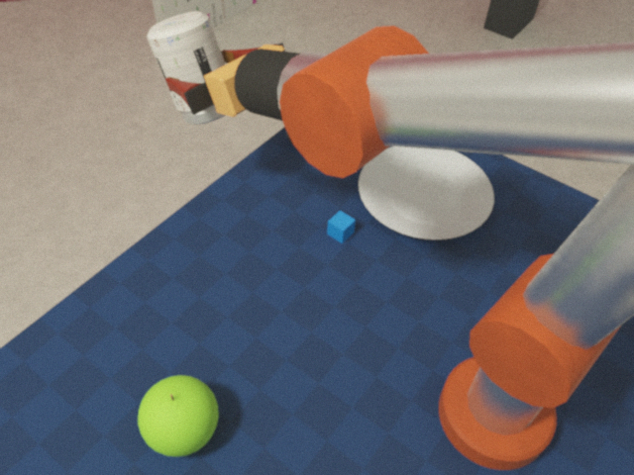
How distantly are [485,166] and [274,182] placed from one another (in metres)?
0.334

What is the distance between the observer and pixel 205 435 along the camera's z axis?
1.950 ft

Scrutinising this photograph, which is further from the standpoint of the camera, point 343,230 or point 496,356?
point 343,230

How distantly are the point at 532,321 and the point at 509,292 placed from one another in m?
0.049

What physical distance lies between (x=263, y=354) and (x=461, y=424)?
0.786ft

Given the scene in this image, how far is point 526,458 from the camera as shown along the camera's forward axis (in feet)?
1.970

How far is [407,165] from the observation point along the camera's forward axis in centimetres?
91.5

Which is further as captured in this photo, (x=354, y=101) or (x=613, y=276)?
(x=354, y=101)

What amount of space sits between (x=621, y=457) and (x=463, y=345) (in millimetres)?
202

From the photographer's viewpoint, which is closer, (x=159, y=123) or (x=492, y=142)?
(x=492, y=142)

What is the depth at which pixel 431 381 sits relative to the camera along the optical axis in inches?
27.07

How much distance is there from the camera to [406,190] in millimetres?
884

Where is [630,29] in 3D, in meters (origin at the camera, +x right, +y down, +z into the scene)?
(1.522, -1.012, 2.853)

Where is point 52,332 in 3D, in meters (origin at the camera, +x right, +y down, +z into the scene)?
(-0.323, 0.115, 0.717)

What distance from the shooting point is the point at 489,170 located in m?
0.923

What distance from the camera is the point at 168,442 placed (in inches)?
22.74

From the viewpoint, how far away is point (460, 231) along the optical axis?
0.816 m
